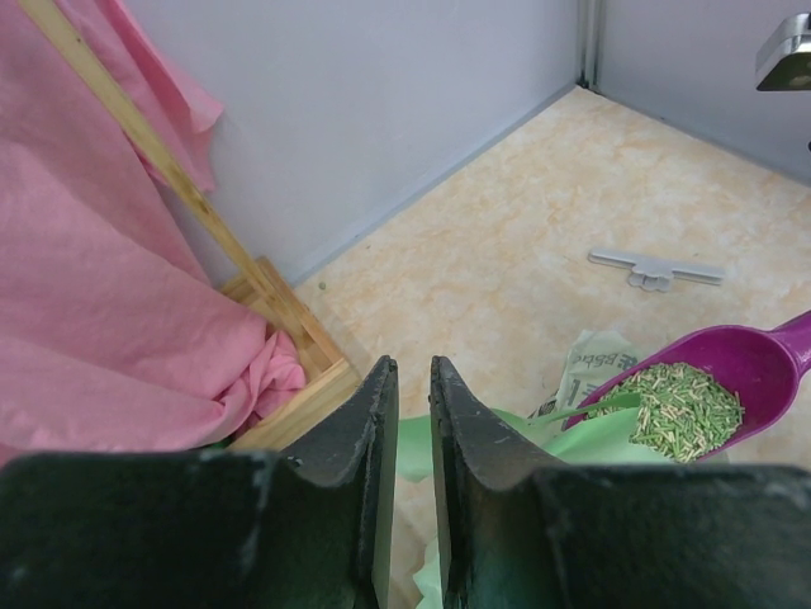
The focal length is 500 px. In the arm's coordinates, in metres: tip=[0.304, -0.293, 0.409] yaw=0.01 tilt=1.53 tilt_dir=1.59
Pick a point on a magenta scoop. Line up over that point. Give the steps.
Magenta scoop: at (758, 364)
Where the gripper would land: (517, 579)
Error right in the image ≈ 0.152 m
Error up in the image ≈ 0.058 m
Image right, in the arm's axes = (cos(yaw), sin(yaw)) = (cos(0.01), sin(0.01)) = (1.000, 0.010)
Image up, in the arm's axes = (-sin(yaw), cos(yaw)) = (-0.010, 1.000)
Move = error right × image right + error up × image up = 0.152 × (1.000, 0.010) + 0.058 × (-0.010, 1.000) = (0.151, 0.060) m
Goal = tip + move = (0.304, -0.293) + (0.151, 0.060) = (0.455, -0.233) m
Distance to move = √(0.151² + 0.060²) = 0.162 m
Lined up already (within 0.02 m)? 0.162 ≥ 0.02, so no
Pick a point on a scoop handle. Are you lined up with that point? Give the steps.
Scoop handle: at (792, 335)
Where the gripper would land: (517, 579)
Error right in the image ≈ 0.165 m
Error up in the image ≈ 0.063 m
Image right, in the arm's axes = (cos(yaw), sin(yaw)) = (cos(0.01), sin(0.01)) = (1.000, 0.010)
Image up, in the arm's axes = (-sin(yaw), cos(yaw)) = (-0.010, 1.000)
Move = error right × image right + error up × image up = 0.165 × (1.000, 0.010) + 0.063 × (-0.010, 1.000) = (0.164, 0.065) m
Goal = tip + move = (0.304, -0.293) + (0.164, 0.065) = (0.468, -0.228) m
Distance to move = √(0.164² + 0.065²) = 0.176 m
Lined up (within 0.02 m)? 0.176 ≥ 0.02, so no
